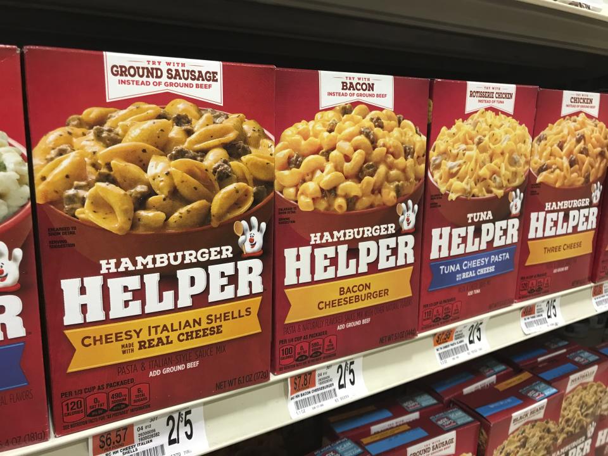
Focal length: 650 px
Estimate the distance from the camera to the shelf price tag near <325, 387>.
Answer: ~0.423 m
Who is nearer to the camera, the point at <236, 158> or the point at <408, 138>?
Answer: the point at <236, 158>
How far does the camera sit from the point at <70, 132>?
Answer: ~0.319 m
